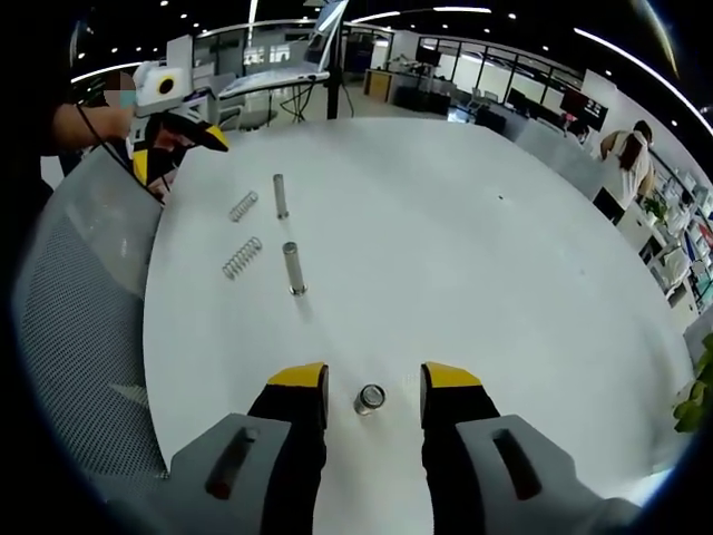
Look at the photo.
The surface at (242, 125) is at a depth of 161.3 cm.
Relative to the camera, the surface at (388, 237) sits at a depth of 28.0 cm.
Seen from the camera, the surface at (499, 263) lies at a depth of 27.5 cm.
